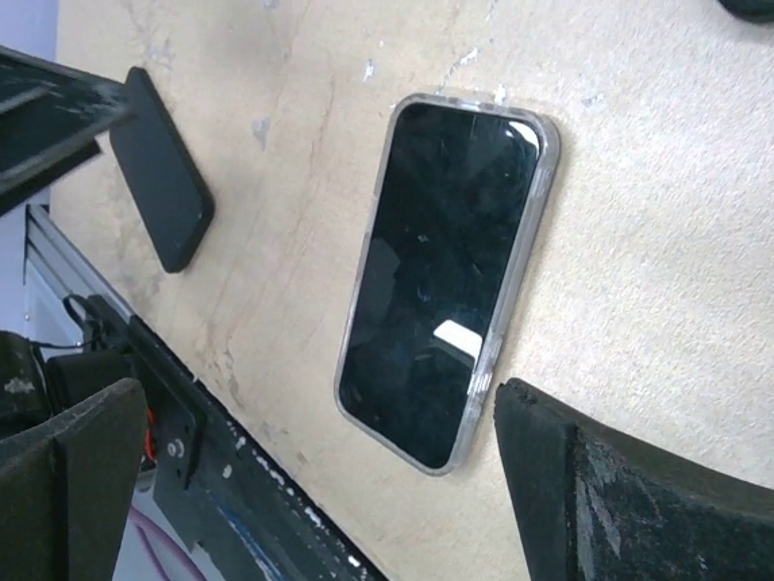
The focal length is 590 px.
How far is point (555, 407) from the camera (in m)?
0.118
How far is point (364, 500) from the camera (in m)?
0.305
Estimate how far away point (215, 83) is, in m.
0.356
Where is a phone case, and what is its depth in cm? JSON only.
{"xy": [542, 139], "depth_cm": 20.0}
